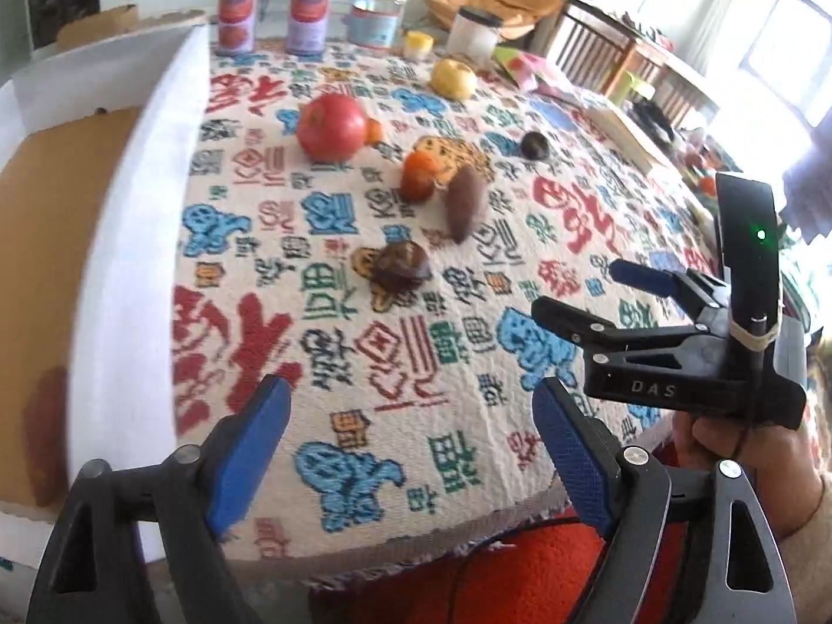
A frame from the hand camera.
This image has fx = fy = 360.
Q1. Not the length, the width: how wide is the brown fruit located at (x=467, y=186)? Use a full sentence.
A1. The brown fruit located at (x=467, y=186) is roughly 3.5 cm across.

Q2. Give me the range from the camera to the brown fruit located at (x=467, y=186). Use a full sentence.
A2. From the look of it, the brown fruit located at (x=467, y=186) is 30.6 cm from the camera.

